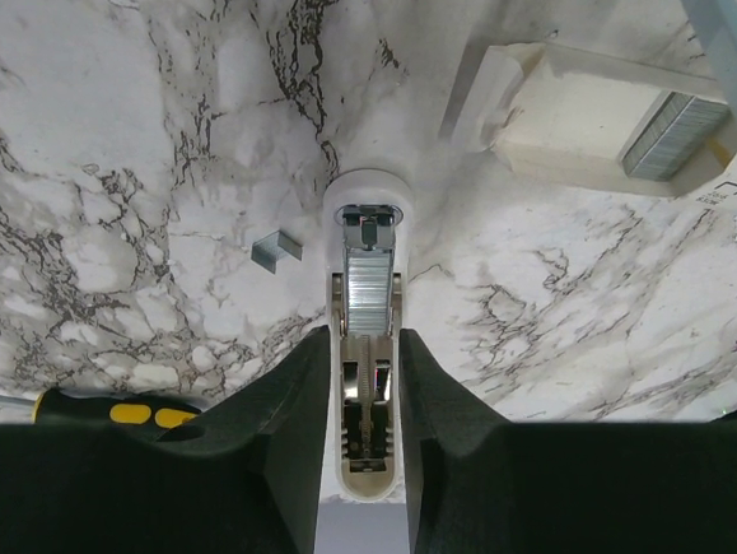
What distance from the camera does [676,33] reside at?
0.111m

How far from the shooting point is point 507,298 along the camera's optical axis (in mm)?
201

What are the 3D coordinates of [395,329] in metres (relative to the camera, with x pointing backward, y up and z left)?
(-0.165, -0.017, -0.009)

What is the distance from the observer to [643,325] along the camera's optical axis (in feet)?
0.731

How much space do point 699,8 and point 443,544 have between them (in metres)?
0.082

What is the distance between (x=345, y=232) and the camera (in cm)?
14.5

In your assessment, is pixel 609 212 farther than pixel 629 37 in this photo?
Yes

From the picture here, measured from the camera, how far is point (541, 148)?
0.135 metres

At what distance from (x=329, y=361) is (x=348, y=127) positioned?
6.3cm

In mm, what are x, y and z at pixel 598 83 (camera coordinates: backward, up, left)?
(-120, 48, -57)

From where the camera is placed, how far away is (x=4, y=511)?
0.032 metres

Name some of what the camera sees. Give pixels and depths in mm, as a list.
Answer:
- yellow-and-black tool handle (103, 410): 258 mm
- white stapler (371, 200): 142 mm

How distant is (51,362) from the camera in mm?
235

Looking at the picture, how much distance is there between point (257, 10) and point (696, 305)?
20.7cm

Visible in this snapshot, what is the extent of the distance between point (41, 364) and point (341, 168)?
0.618 feet

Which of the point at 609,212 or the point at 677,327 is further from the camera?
the point at 677,327

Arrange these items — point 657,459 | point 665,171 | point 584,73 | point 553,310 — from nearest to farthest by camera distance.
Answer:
1. point 657,459
2. point 584,73
3. point 665,171
4. point 553,310

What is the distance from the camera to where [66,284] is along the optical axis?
18.5cm
